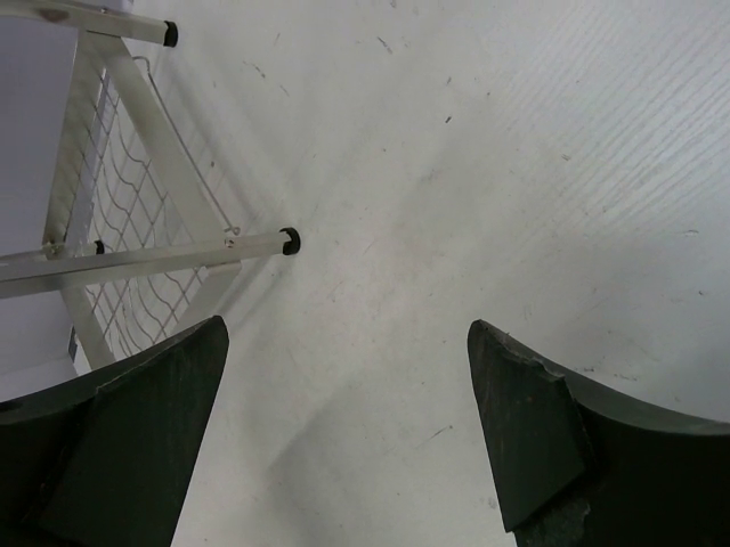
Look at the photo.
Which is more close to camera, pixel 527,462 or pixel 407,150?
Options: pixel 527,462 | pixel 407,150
pixel 527,462
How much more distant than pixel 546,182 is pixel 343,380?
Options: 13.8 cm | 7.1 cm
13.8 cm
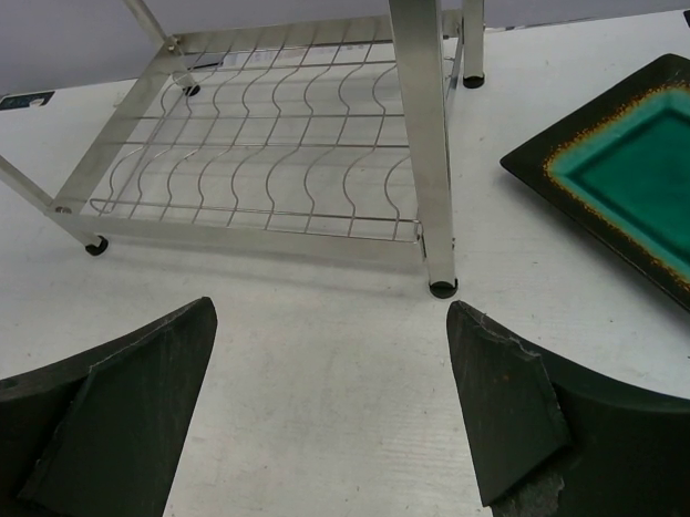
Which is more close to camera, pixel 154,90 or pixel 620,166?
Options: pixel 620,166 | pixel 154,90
pixel 620,166
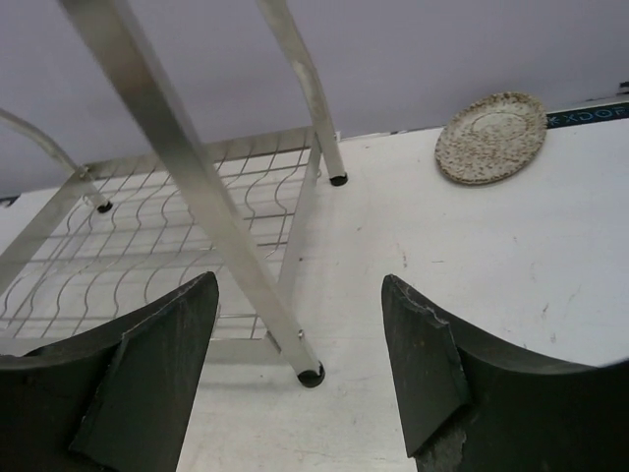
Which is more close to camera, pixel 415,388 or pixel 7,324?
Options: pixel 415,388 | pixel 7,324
pixel 415,388
